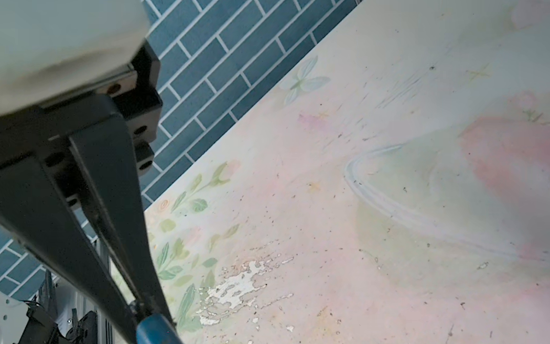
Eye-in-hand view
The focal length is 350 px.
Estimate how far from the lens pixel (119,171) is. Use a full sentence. The estimated depth of pixel (119,171) from the camera is 10.2 cm.
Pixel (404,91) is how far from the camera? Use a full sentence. Pixel (404,91) appears at a camera distance of 51.4 cm.
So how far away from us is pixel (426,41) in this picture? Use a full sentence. Measured from the camera, pixel (426,41) is 55.6 cm away.
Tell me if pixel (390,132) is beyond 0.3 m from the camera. Yes.
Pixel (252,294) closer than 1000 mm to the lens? Yes.
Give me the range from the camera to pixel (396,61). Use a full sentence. Pixel (396,61) appears at a camera distance of 56.5 cm.
